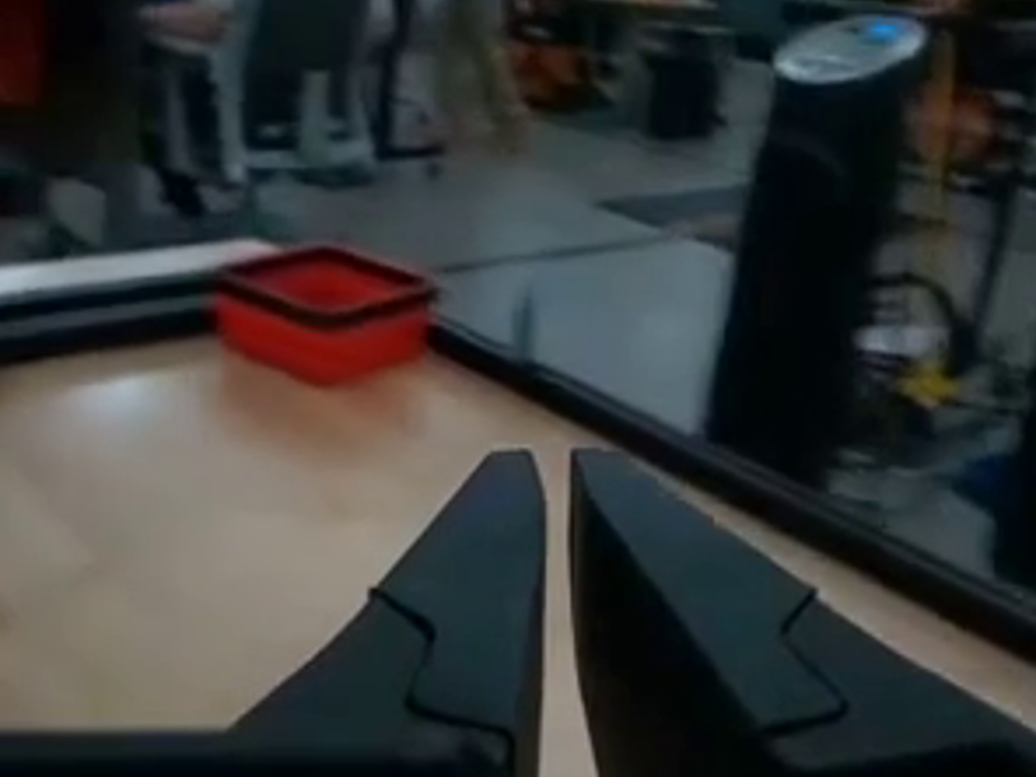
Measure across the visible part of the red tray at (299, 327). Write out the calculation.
Real size: about 13.4 cm
Opposite edges: (218, 315), (428, 315)
Size in pixels = 428 - 218 = 210 px
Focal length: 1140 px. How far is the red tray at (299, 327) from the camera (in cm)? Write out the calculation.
Distance from the camera = focal length * real size / size in pixels = 1140 * 13.4 / 210 = 72.7 cm
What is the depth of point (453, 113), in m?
4.885
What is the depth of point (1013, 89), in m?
2.586
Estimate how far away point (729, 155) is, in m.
5.733
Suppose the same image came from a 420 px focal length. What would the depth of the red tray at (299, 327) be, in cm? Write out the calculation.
Distance from the camera = focal length * real size / size in pixels = 420 * 13.4 / 210 = 26.8 cm
